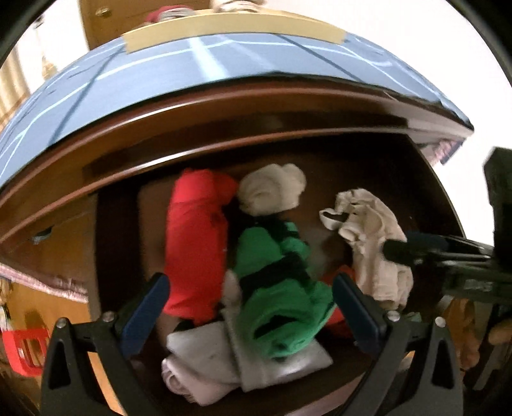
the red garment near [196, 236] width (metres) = 0.053
